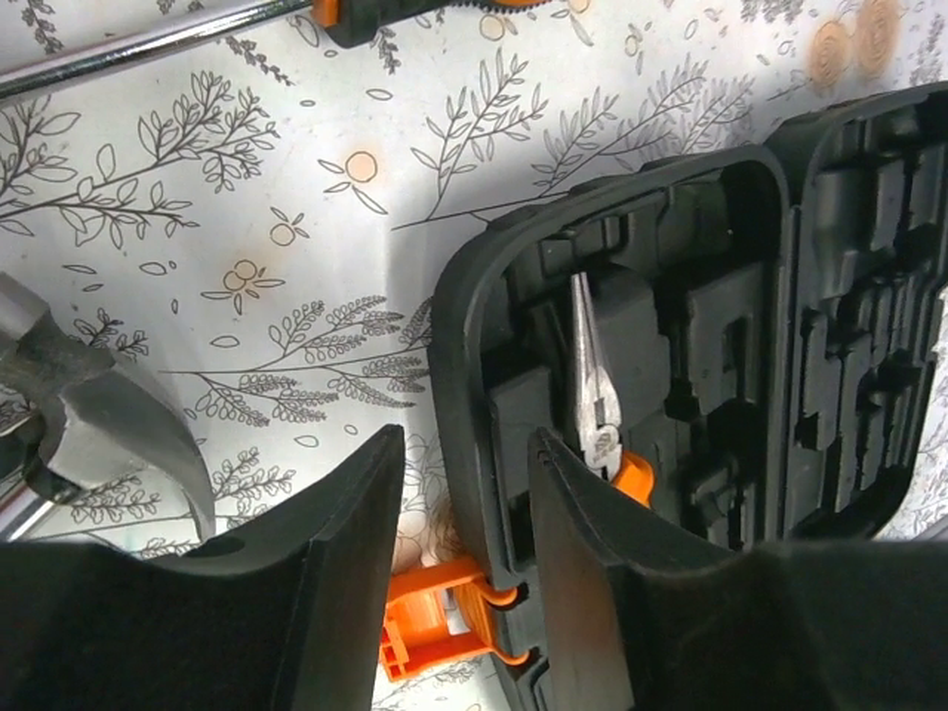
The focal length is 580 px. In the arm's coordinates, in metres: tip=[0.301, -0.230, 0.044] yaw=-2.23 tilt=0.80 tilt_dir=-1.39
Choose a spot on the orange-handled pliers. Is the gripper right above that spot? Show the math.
Orange-handled pliers: at (597, 411)
Spot straight below the gripper: (438, 419)
Error right in the image ≈ 0.049 m
Error up in the image ≈ -0.005 m
Image right, in the arm's axes = (cos(yaw), sin(yaw)) = (cos(-2.23), sin(-2.23)) = (-0.612, -0.790)
Image up, in the arm's axes = (-sin(yaw), cos(yaw)) = (0.790, -0.612)
Move = error right × image right + error up × image up = 0.049 × (-0.612, -0.790) + (-0.005) × (0.790, -0.612) = (-0.034, -0.036) m
Target = tip + move = (0.301, -0.230) + (-0.034, -0.036) = (0.267, -0.266) m
Distance to move = √((-0.034)² + (-0.036)²) = 0.050 m
Lined up (within 0.02 m)? 0.050 ≥ 0.02, so no
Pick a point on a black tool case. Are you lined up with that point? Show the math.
Black tool case: at (768, 277)
Spot straight below the gripper: (438, 419)
Error right in the image ≈ 0.138 m
Error up in the image ≈ 0.028 m
Image right, in the arm's axes = (cos(yaw), sin(yaw)) = (cos(-2.23), sin(-2.23)) = (-0.612, -0.790)
Image up, in the arm's axes = (-sin(yaw), cos(yaw)) = (0.790, -0.612)
Move = error right × image right + error up × image up = 0.138 × (-0.612, -0.790) + 0.028 × (0.790, -0.612) = (-0.062, -0.126) m
Target = tip + move = (0.301, -0.230) + (-0.062, -0.126) = (0.239, -0.356) m
Distance to move = √((-0.062)² + (-0.126)²) = 0.140 m
Lined up (within 0.02 m)? 0.140 ≥ 0.02, so no
